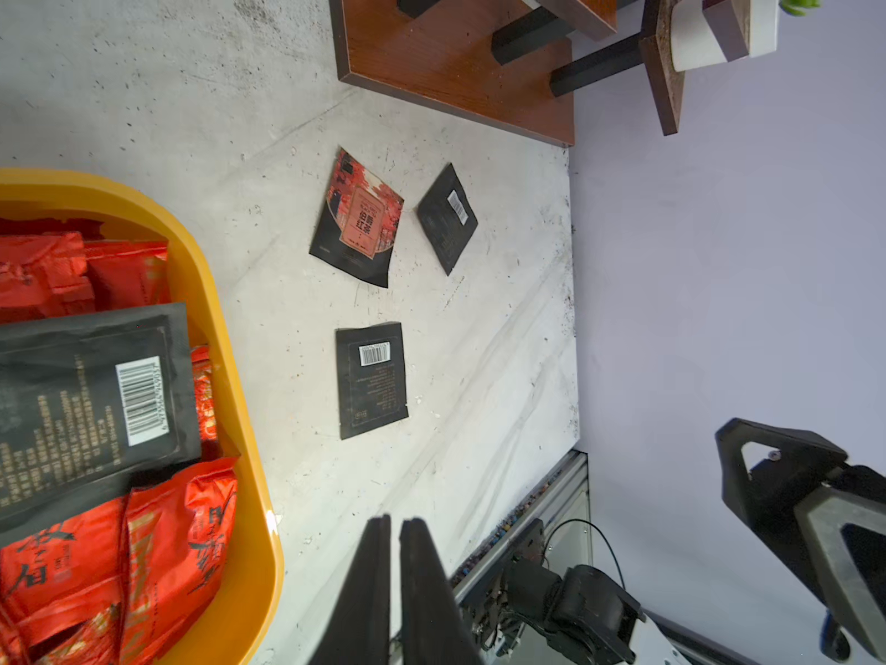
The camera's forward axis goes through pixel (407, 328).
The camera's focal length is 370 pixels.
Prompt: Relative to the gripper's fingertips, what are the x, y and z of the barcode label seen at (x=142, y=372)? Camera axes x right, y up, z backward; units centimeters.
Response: (-11.3, 3.2, -6.7)

